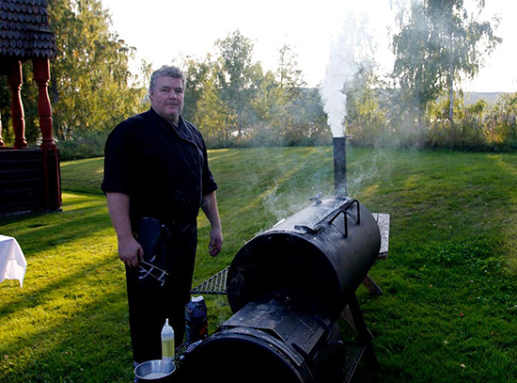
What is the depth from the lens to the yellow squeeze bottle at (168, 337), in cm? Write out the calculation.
Edge pixels: (166, 318), (168, 361)
Actual size parallel to the image plane ≈ 24.3 cm
Apparent size = √((168 − 166)² + (361 − 318)²) = 43 px
Focal length ≈ 440 px
Depth = focal length × actual size / apparent size = 440 × 24.3 / 43 = 248.7 cm
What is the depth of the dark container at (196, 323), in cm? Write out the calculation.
Edge pixels: (195, 296), (196, 341)
Actual size parallel to the image plane ≈ 30.5 cm
Apparent size = √((196 − 195)² + (341 − 296)²) = 45 px
Depth = focal length × actual size / apparent size = 440 × 30.5 / 45 = 298.2 cm
